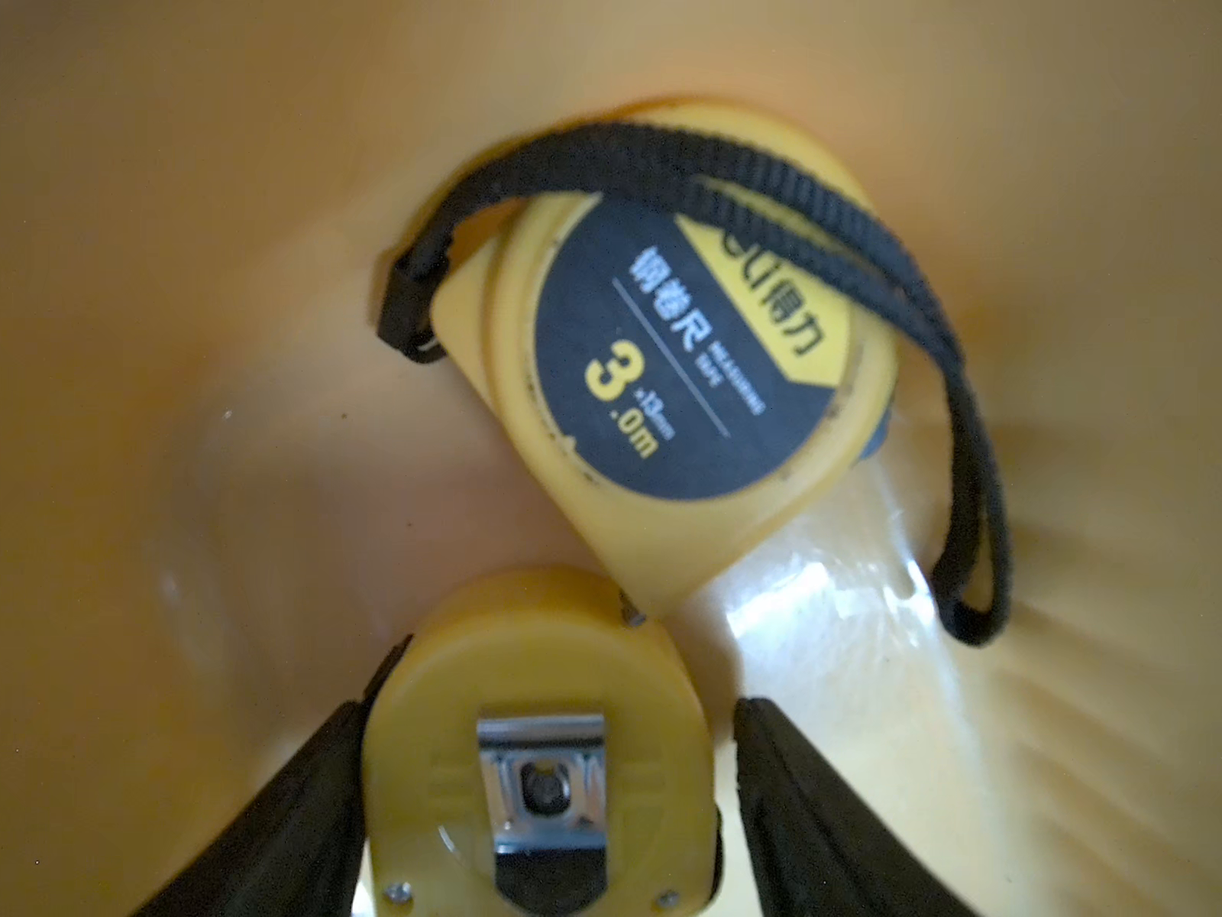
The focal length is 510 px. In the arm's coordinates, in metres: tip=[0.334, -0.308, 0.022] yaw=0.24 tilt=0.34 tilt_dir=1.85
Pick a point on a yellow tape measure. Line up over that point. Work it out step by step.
Yellow tape measure: at (539, 746)
Going straight down, the gripper lands at: (546, 735)
Offset right in the image ≈ -0.001 m
Offset up in the image ≈ 0.008 m (as if seen from straight overhead; perspective puts the point's pixel below the landing spot)
Image right, in the arm's axes = (cos(yaw), sin(yaw)) = (cos(0.24), sin(0.24)) = (0.971, 0.238)
Image up, in the arm's axes = (-sin(yaw), cos(yaw)) = (-0.238, 0.971)
Move = offset right · image right + offset up · image up = -0.001 · (0.971, 0.238) + 0.008 · (-0.238, 0.971) = (-0.003, 0.008) m
New position = tip + move = (0.334, -0.308) + (-0.003, 0.008) = (0.331, -0.300) m
Length of the move = √((-0.003)² + 0.008²) = 0.009 m
Lined up before the move (within 0.02 m)? 0.009 < 0.02, so yes
